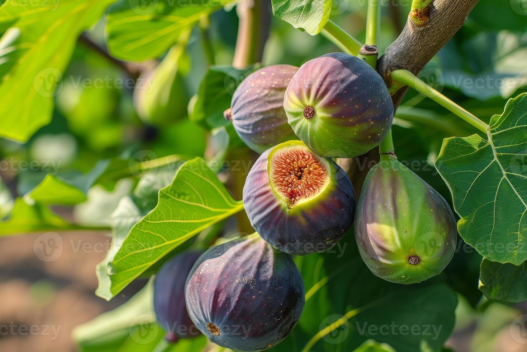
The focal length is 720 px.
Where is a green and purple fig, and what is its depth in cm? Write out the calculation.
Position in the image: (403, 225)
Edges: (381, 158), (423, 279)
Apparent size = sqrt((423 - 381)**2 + (279 - 158)**2) = 128 px
Physical size ~ 5.7 cm
Distance = focal length * physical size / apparent size = 720 * 5.7 / 128 = 32.1 cm
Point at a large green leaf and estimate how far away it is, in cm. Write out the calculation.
Position in the image: (171, 222)
Edges: (97, 293), (217, 179)
Apparent size = sqrt((217 - 97)**2 + (293 - 179)**2) = 166 px
Physical size ~ 8.9 cm
Distance = focal length * physical size / apparent size = 720 * 8.9 / 166 = 38.6 cm
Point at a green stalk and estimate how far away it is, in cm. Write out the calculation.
Position in the image: (437, 97)
Edges: (393, 70), (486, 129)
Apparent size = sqrt((486 - 393)**2 + (129 - 70)**2) = 110 px
Physical size ~ 5.0 cm
Distance = focal length * physical size / apparent size = 720 * 5.0 / 110 = 32.7 cm
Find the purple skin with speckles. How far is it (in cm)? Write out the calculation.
Position in the image: (338, 105)
Edges: (293, 77), (385, 135)
Apparent size = sqrt((385 - 293)**2 + (135 - 77)**2) = 109 px
Physical size ~ 4.9 cm
Distance = focal length * physical size / apparent size = 720 * 4.9 / 109 = 32.4 cm
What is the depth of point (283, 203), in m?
0.326
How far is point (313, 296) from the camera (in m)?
0.459
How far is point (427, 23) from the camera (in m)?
0.333
